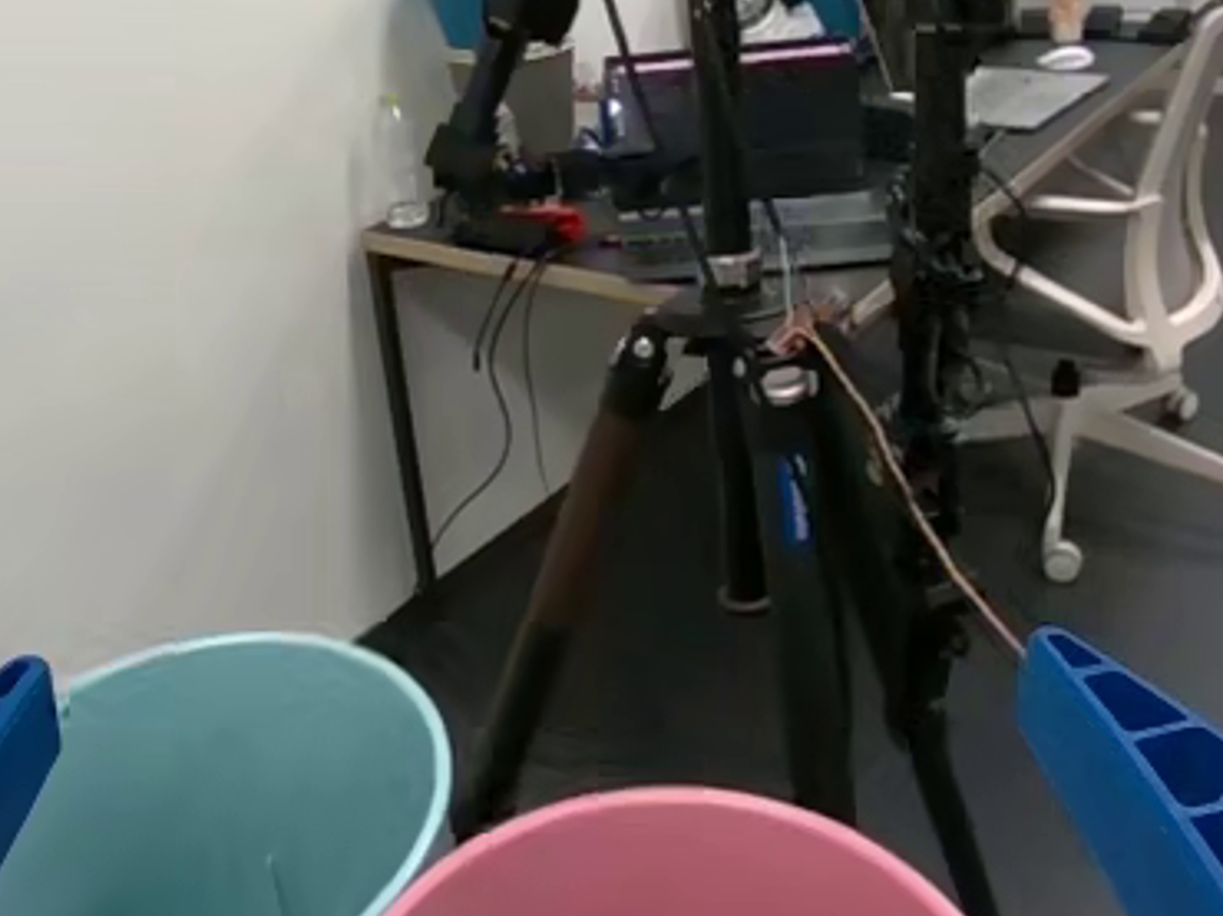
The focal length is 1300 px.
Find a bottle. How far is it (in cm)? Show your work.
Pixel: (398, 166)
Edge pixels: (387, 97), (408, 225)
Size in pixels = √((408 − 387)² + (225 − 97)²) = 130 px
Physical size ≈ 19.8 cm
Depth = focal length × physical size / size in pixels = 1300 × 19.8 / 130 = 198.0 cm
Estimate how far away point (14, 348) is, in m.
1.590
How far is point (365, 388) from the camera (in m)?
2.066
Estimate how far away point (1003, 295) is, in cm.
215.5
